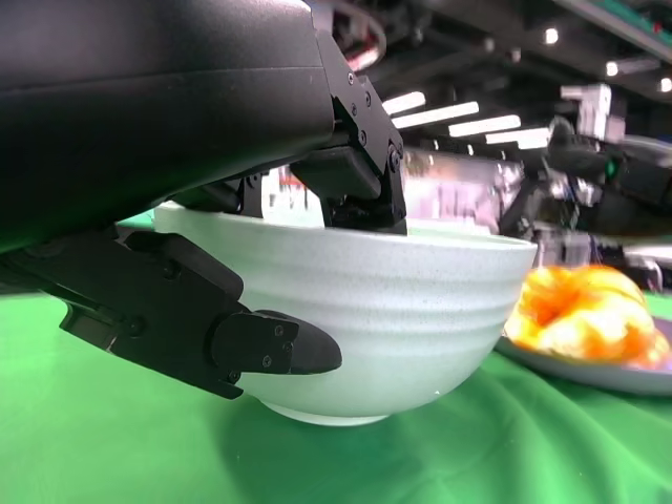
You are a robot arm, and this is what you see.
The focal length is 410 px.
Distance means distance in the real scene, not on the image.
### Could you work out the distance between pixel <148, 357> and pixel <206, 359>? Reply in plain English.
Roughly 1.4cm.

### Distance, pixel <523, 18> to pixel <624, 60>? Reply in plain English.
Roughly 176.7cm.

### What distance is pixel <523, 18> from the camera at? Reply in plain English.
Roughly 493.2cm.

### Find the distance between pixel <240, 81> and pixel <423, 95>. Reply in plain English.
That's roughly 677.1cm.

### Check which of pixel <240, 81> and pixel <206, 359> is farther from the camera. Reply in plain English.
My answer is pixel <206, 359>.

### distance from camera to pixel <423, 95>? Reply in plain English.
It's about 628.6cm away.

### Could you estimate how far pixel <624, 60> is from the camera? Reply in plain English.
About 553.0cm from the camera.

